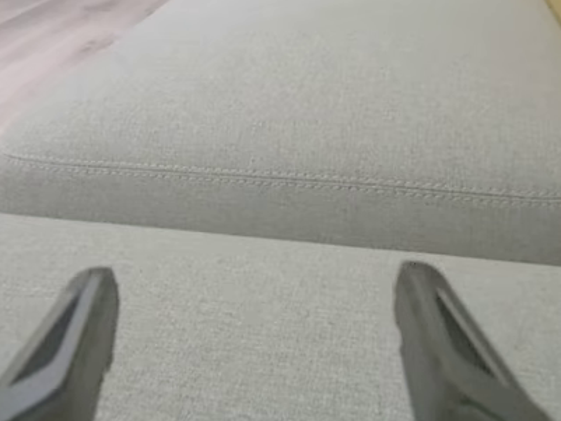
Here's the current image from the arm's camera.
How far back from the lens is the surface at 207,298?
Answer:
31.3 centimeters
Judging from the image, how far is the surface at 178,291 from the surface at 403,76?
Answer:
37.9 centimeters
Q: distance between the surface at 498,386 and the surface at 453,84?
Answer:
56.2 centimeters
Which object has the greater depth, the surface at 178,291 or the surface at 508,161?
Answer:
The surface at 508,161
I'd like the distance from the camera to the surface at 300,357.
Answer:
27.2 centimeters
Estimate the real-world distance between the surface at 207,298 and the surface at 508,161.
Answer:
29.8 centimeters
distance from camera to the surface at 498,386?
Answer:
8.3 centimeters
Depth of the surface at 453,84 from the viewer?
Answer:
61.5 centimeters
